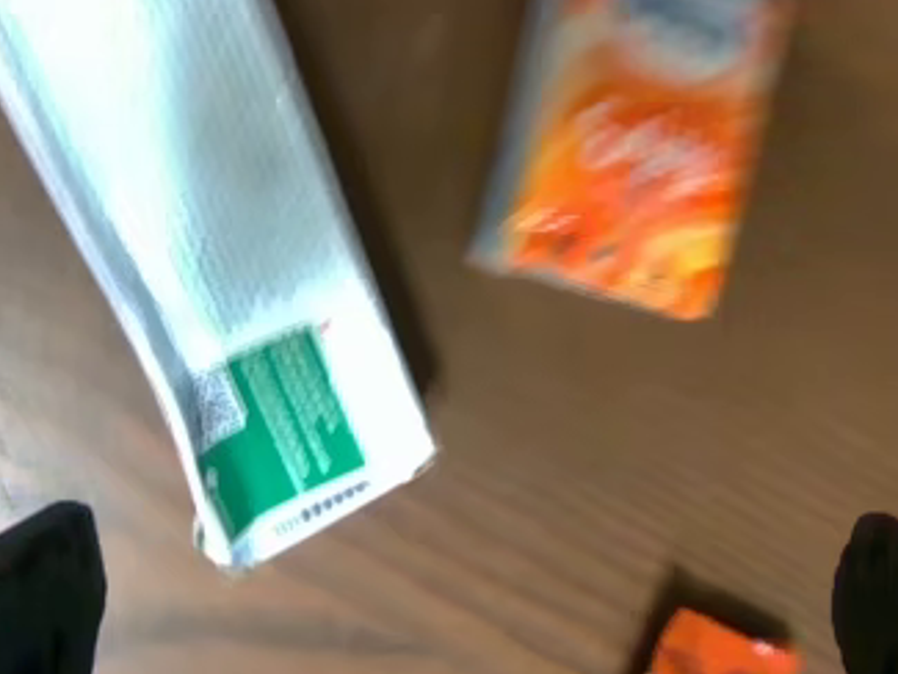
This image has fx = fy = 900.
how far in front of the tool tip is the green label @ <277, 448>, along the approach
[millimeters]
70 millimeters
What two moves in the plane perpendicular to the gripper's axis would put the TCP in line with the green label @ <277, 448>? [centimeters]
left by 3.5 centimeters, down by 4.1 centimeters
